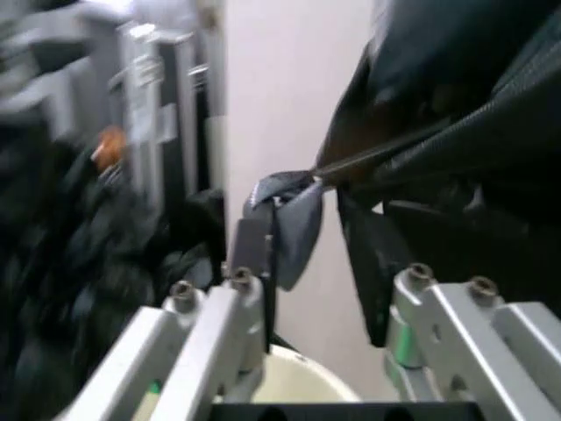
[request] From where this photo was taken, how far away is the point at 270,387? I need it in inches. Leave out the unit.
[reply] 11.3
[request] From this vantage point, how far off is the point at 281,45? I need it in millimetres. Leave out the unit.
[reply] 665
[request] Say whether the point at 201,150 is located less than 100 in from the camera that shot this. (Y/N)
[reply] Y
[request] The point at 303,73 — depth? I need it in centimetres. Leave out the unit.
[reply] 61.3
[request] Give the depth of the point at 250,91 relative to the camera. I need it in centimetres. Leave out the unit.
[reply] 78.3
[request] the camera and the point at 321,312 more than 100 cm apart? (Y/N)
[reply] N
